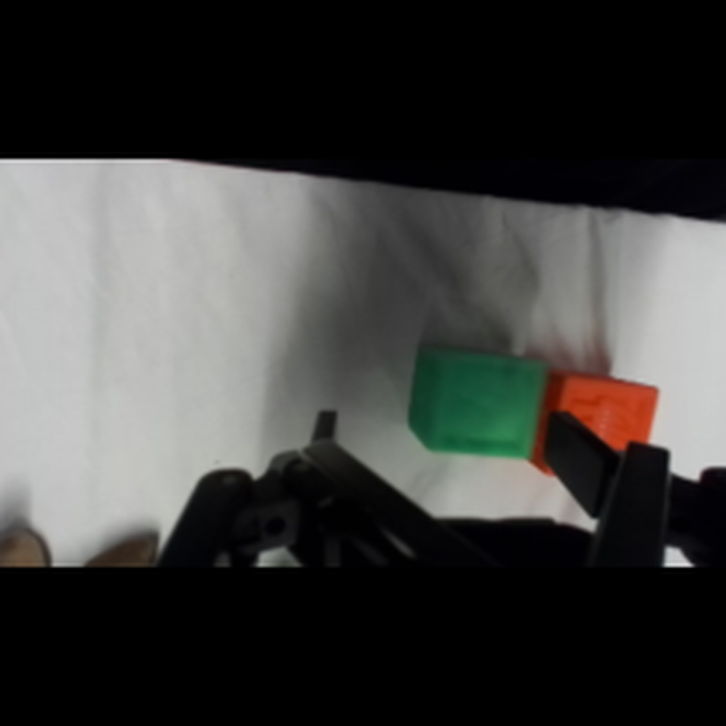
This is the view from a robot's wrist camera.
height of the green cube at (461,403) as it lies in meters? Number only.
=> 0.041
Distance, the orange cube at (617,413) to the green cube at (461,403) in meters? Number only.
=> 0.086
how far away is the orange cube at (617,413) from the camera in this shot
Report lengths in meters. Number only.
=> 0.216
